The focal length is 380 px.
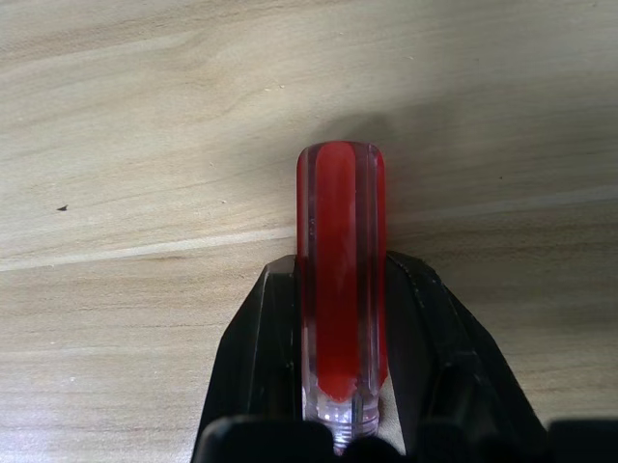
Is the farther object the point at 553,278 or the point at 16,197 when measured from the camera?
the point at 16,197

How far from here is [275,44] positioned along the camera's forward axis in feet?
0.38

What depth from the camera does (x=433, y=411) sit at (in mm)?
67

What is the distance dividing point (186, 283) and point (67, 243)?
0.05m

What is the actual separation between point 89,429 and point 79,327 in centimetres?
3.5

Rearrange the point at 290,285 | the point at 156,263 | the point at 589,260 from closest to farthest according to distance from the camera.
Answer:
the point at 290,285 < the point at 589,260 < the point at 156,263

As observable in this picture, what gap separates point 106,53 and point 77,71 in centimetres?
1.2

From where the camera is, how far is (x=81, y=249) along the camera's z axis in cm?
12.9

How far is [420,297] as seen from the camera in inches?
3.02

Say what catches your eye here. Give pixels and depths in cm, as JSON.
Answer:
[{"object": "slim red-handled screwdriver", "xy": [340, 290], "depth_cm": 9.3}]

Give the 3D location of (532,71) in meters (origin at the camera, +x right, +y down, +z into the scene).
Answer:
(0.062, -0.046, 0.105)

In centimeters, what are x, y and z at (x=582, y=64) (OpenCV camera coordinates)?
(7.4, -4.7, 10.3)

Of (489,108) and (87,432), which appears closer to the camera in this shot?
(489,108)

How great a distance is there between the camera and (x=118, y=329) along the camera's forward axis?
0.13 meters

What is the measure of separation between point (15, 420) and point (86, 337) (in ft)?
0.13

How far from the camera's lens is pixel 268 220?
119 millimetres

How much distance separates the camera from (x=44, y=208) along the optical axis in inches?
5.17

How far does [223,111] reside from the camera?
119 mm
